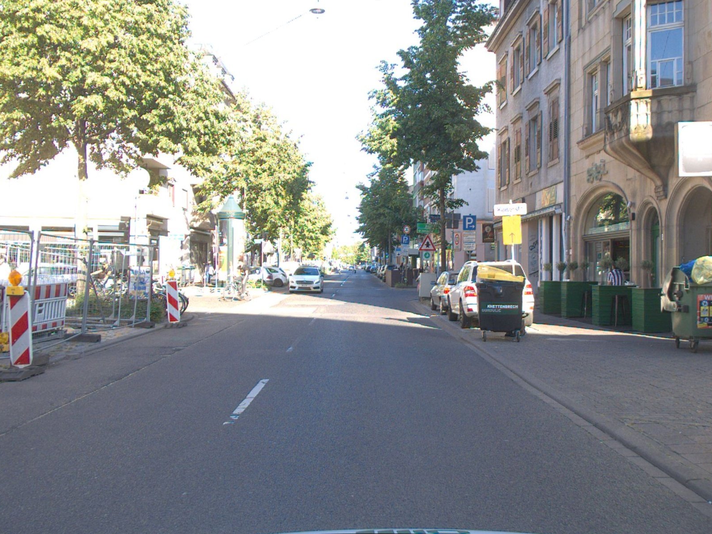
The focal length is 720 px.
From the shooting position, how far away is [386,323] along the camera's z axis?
20.5m

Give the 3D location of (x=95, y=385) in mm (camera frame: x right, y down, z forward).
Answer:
(-3444, 1497, 9631)

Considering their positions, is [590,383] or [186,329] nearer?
[590,383]

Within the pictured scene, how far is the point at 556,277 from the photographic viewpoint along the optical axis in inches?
1009

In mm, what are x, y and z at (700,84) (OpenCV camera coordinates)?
(7367, -3722, 15173)

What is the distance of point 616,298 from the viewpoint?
18242 millimetres

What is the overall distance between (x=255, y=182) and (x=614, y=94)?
3049cm

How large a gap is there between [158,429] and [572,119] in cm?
1988

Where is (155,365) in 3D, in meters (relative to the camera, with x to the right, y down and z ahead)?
(-3.18, 1.49, 11.53)

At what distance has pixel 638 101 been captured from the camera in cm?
1561

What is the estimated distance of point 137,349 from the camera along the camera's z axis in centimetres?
1390

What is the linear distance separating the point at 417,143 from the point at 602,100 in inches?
342

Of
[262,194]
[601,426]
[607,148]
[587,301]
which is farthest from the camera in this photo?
[262,194]

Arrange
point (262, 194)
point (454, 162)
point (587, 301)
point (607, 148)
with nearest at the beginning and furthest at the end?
1. point (607, 148)
2. point (587, 301)
3. point (454, 162)
4. point (262, 194)

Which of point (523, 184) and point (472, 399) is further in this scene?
point (523, 184)

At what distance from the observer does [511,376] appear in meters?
10.6

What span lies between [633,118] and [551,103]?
34.4 feet

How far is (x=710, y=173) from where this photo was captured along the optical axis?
1384cm

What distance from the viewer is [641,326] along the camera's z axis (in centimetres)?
1734

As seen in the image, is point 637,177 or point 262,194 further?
point 262,194

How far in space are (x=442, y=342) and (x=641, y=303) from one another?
5040 millimetres

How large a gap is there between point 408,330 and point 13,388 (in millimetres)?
10310

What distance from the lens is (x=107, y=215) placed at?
1560 inches
